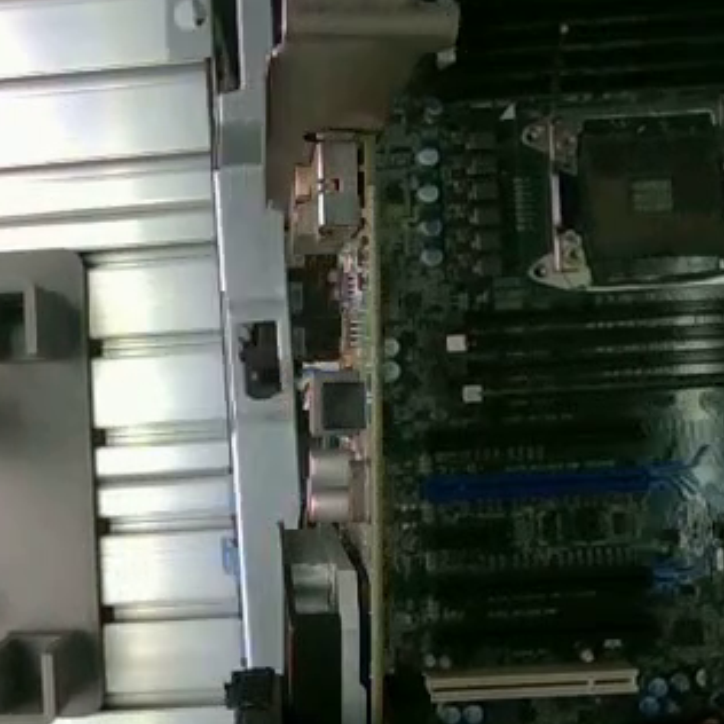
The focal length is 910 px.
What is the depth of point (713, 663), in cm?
37.5
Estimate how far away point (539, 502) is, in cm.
37.6
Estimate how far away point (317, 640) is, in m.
0.139
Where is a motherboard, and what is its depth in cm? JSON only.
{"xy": [693, 328], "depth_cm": 37.0}
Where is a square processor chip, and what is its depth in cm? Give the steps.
Pixel: (654, 200)
Opposite edges: (581, 192), (723, 185)
Size in pixels = √((723 − 581)² + (192 − 185)²) = 142 px
Actual size ≈ 5.8 cm
Depth = focal length × actual size ÷ size in pixels = 910 × 5.8 ÷ 142 = 37.2 cm
